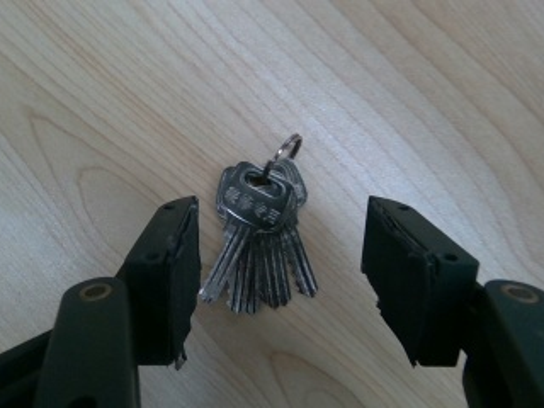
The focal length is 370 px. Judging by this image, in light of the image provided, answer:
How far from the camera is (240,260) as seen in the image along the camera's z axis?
0.13 metres

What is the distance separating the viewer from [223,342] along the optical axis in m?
0.14

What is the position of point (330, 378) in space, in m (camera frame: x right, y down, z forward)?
(0.022, 0.066, 0.140)

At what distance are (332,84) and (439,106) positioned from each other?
1.60 inches

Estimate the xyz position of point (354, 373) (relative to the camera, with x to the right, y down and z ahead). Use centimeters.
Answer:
(3.1, 6.4, 14.1)

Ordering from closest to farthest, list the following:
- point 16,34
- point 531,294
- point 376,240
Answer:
1. point 531,294
2. point 376,240
3. point 16,34

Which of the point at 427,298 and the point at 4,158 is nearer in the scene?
the point at 427,298

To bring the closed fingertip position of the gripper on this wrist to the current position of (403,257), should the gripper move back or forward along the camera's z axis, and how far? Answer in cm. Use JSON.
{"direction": "back", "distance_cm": 3.2}

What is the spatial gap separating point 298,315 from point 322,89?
85 millimetres

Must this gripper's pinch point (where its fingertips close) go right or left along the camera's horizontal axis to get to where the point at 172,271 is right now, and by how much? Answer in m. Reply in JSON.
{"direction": "left", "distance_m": 0.022}

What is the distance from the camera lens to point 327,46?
5.45 inches

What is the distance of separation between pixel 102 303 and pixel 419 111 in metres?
0.13

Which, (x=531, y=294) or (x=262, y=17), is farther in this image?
(x=262, y=17)

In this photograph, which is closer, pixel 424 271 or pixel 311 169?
pixel 424 271

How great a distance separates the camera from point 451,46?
0.461ft

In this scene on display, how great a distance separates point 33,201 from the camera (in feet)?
0.44

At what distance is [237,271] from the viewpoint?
0.13m

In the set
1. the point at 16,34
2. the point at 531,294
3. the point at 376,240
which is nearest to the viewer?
the point at 531,294

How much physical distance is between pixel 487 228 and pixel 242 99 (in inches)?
4.07

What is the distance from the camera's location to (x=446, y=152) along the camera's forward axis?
14.1 cm

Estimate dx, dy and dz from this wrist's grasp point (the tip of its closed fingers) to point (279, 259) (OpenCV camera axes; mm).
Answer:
(0, 13, 20)

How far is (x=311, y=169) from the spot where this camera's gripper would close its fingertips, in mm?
35

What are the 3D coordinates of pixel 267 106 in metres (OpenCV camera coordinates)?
(-0.002, -0.036, 0.138)

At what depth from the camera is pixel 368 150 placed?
14.0cm

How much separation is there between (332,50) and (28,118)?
0.385ft

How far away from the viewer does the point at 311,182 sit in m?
0.14

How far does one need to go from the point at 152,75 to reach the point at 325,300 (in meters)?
0.11
